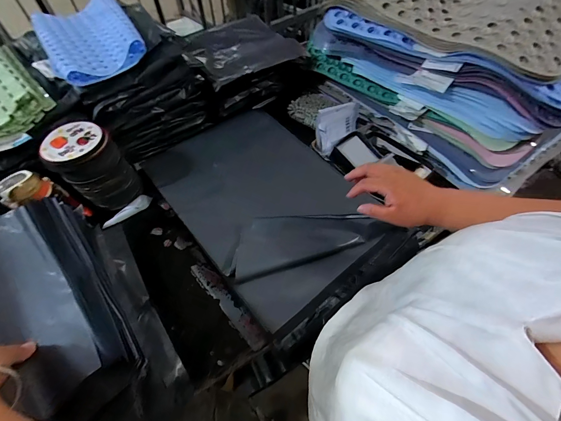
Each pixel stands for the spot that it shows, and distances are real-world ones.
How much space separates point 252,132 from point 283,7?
1.66 m

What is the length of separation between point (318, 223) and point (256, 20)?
0.81 meters

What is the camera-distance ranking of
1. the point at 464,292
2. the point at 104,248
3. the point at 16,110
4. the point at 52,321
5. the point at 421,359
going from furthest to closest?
the point at 16,110 > the point at 104,248 > the point at 52,321 > the point at 464,292 > the point at 421,359

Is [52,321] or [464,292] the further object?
[52,321]

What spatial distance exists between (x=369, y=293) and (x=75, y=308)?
0.42m

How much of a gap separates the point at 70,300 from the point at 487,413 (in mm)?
483

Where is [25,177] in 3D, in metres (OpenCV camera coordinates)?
(-0.482, -0.063, 0.540)

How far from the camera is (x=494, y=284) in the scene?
0.21 metres

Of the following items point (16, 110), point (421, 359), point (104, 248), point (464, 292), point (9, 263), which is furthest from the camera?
point (16, 110)

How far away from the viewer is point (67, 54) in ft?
2.17

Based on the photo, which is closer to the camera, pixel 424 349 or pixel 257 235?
pixel 424 349

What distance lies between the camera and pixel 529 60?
1.966ft

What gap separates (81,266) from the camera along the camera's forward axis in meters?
0.44

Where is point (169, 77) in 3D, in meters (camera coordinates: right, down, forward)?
(-0.291, -0.350, 0.749)

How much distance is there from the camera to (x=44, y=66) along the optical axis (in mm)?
684

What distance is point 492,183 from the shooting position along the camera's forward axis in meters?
0.75

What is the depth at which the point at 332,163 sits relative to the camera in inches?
31.47

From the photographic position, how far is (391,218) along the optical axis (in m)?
0.43

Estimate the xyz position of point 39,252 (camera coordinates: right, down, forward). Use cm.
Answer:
(-37.8, 6.6, 44.7)

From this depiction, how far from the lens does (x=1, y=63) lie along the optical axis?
2.295 ft

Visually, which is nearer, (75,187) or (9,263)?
(9,263)

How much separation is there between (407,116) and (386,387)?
2.525 feet

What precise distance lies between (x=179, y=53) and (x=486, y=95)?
2.490 ft
